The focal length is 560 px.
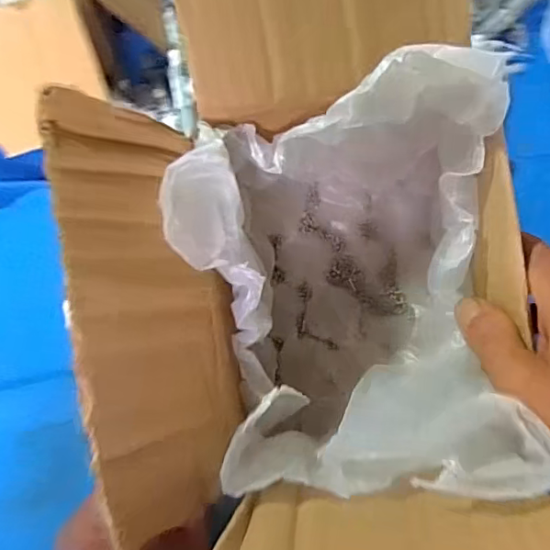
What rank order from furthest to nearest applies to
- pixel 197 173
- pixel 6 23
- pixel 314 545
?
1. pixel 6 23
2. pixel 197 173
3. pixel 314 545

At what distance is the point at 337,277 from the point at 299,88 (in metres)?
0.13

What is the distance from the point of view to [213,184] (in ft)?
0.92

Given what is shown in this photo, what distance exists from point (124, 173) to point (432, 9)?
0.562 ft

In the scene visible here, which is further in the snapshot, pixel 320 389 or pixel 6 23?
pixel 6 23

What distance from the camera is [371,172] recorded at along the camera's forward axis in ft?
1.19

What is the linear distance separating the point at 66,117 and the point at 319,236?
174 millimetres

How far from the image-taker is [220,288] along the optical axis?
0.985 ft

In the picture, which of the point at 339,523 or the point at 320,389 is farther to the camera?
the point at 320,389

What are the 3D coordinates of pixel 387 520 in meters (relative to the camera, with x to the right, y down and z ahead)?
(0.049, 0.106, 0.238)

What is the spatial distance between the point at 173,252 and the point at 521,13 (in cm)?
56.0

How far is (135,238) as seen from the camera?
25.7 cm

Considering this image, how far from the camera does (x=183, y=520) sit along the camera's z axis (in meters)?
0.25

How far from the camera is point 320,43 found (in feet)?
0.93

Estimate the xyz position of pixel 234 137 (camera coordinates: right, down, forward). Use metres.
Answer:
(-0.021, -0.074, 0.308)

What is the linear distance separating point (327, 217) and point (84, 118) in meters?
0.17

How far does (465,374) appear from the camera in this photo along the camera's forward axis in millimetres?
301

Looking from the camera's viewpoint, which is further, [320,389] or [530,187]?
[530,187]

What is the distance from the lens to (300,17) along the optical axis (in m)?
0.28

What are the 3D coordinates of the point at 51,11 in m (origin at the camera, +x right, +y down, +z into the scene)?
(-0.196, -0.233, 0.522)

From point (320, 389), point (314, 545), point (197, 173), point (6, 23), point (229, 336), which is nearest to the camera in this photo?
point (314, 545)

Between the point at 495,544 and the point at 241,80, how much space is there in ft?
0.79

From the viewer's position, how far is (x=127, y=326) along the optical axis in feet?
0.81
